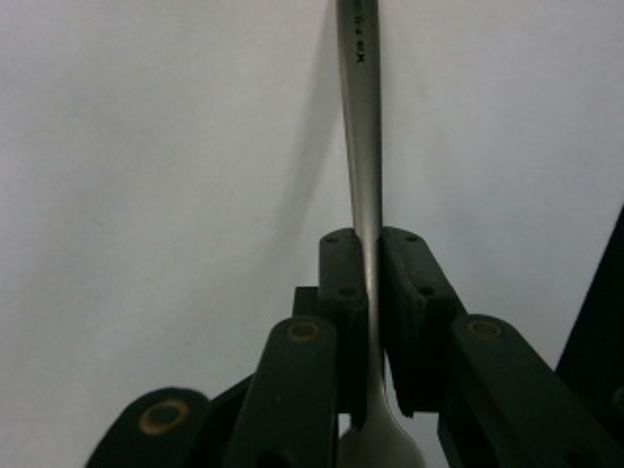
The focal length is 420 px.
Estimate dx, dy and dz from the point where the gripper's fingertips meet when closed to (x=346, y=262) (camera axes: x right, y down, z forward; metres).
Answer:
(-0.009, -0.002, -0.029)

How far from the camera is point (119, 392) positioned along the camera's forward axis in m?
0.14

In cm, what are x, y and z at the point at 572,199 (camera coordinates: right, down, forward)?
(8.7, -1.1, 13.7)

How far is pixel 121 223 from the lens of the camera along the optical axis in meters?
0.14

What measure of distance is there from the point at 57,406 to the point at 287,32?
141 millimetres

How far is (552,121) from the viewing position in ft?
0.45

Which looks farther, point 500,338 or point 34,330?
point 34,330

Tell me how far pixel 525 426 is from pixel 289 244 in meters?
0.10

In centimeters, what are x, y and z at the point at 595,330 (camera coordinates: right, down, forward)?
(9.6, 3.2, 13.7)

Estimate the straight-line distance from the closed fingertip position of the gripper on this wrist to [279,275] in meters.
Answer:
0.04

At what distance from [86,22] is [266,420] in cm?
14.3

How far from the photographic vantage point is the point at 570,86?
5.42 inches

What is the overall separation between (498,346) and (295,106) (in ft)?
0.34

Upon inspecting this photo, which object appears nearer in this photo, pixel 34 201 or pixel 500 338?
pixel 500 338

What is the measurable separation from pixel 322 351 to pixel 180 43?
11.8cm

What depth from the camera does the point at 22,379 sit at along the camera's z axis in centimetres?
13.7

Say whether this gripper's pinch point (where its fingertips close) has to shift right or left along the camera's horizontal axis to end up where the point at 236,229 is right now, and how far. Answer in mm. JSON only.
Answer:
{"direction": "left", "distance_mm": 39}

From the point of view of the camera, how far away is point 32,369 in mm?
137

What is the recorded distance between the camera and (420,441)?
126mm

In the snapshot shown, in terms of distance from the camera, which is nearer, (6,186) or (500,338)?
(500,338)

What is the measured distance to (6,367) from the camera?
0.451ft

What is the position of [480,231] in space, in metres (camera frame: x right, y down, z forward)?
(0.056, -0.001, 0.137)

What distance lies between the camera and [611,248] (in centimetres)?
13.7

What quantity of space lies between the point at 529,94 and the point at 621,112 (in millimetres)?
32

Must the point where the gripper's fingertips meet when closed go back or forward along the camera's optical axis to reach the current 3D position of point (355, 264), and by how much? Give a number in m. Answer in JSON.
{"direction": "back", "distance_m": 0.029}
